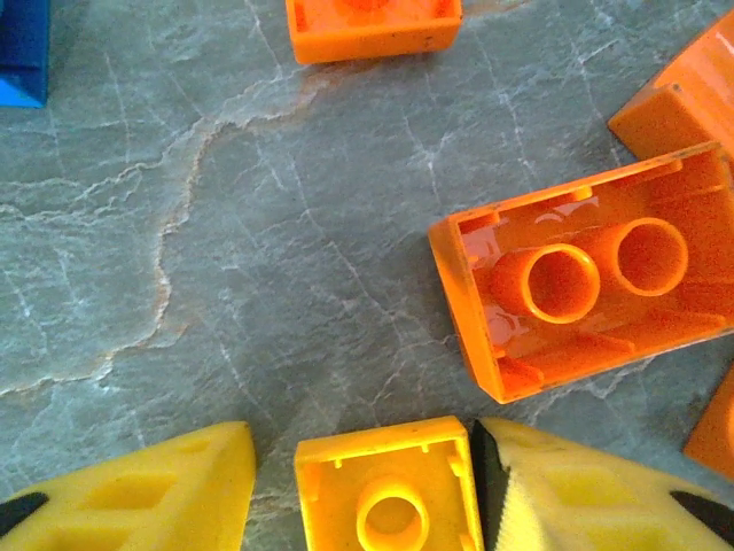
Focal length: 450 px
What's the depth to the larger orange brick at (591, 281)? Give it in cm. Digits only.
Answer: 7.5
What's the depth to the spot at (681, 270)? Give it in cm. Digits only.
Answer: 7.5
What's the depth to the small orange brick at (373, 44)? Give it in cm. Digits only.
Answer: 8.5
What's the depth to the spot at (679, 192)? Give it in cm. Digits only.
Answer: 8.2
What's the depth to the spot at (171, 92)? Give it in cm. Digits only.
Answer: 9.3
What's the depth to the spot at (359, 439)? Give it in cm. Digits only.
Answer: 8.9
